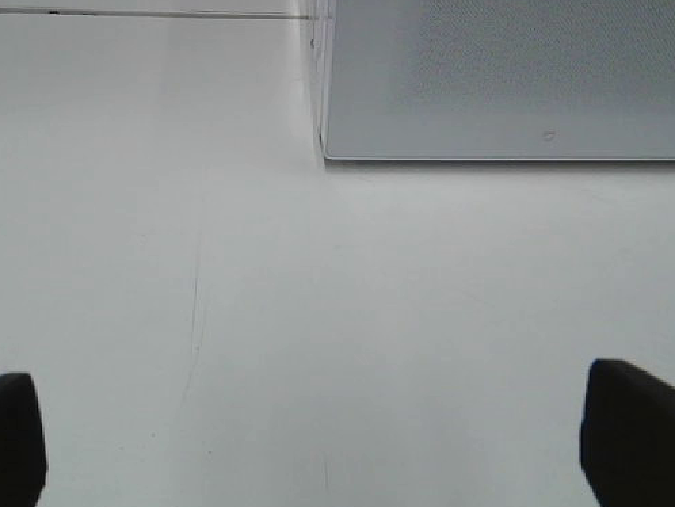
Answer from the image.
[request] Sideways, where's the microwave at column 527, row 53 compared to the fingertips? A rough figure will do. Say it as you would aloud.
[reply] right: sixteen centimetres
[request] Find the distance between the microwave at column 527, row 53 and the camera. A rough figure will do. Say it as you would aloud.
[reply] forty-seven centimetres
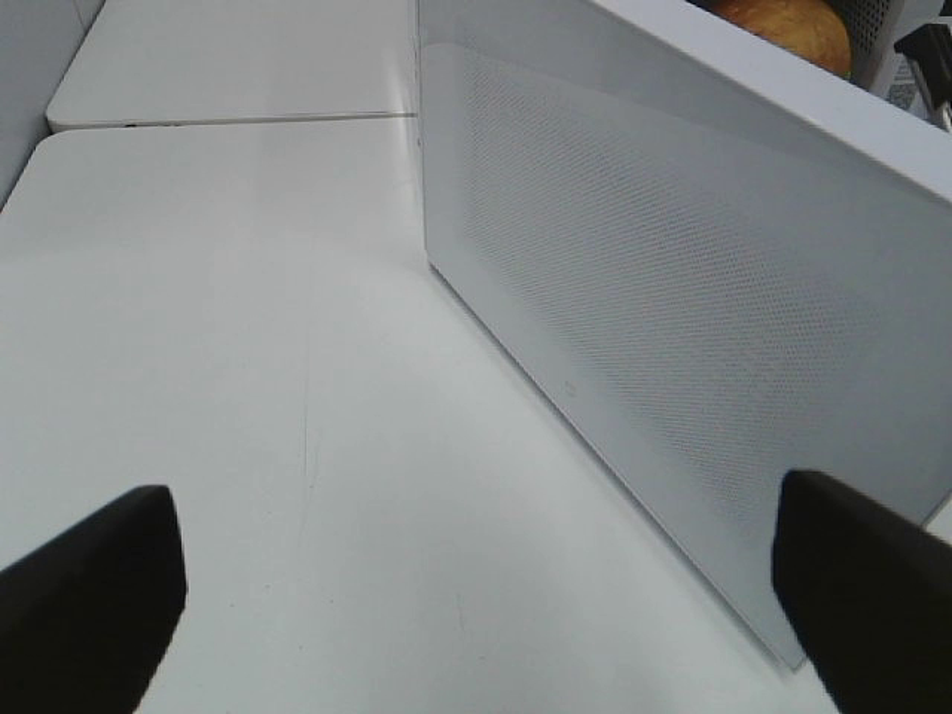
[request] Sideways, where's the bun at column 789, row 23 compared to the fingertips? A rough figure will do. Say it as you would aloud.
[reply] right: nineteen centimetres
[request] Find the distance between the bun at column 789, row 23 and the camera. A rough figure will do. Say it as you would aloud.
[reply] forty-four centimetres
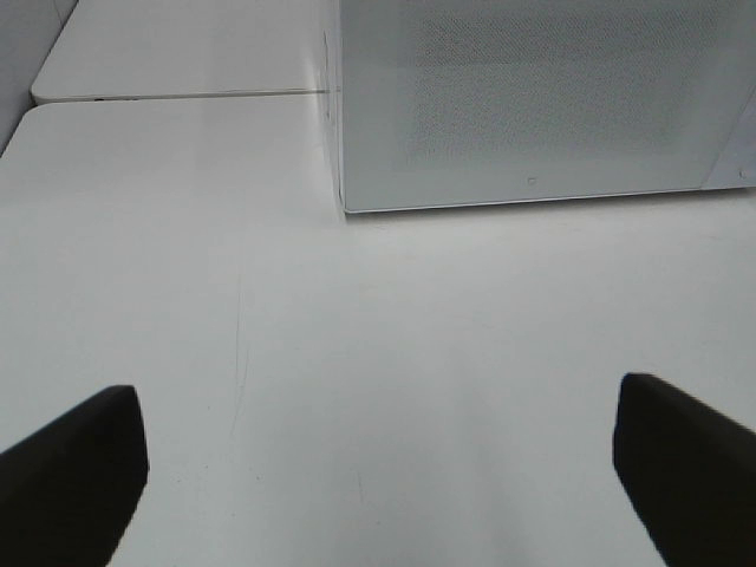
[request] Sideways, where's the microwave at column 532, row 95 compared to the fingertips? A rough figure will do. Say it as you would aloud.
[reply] right: twelve centimetres
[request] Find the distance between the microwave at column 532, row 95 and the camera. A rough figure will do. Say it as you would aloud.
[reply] forty-four centimetres
